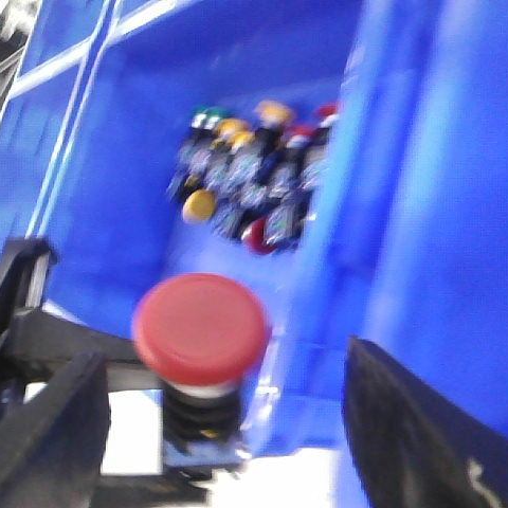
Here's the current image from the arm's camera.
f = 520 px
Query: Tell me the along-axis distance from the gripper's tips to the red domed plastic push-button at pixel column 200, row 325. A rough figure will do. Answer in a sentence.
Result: Moving straight along its axis, the tool tip reaches the level of the red domed plastic push-button at pixel column 200, row 325 after 3 cm.
